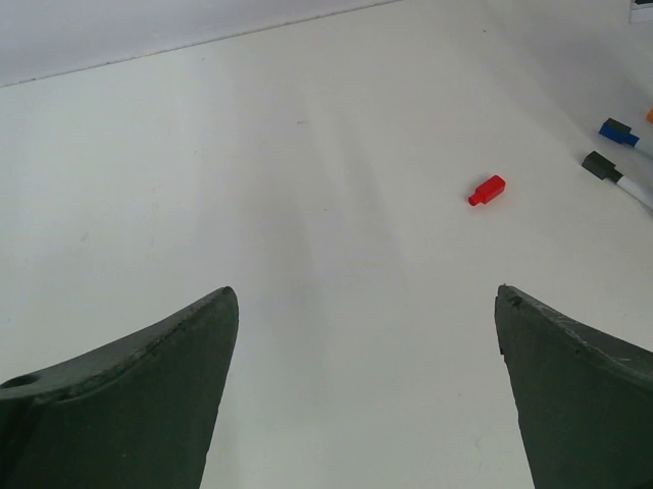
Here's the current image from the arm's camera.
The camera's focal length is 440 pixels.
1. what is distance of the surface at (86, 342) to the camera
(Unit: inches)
13.4 inches
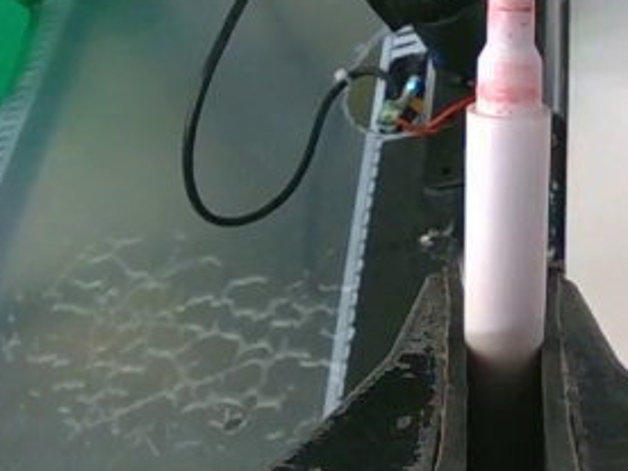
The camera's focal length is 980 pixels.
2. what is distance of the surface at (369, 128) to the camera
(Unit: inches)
24.7 inches
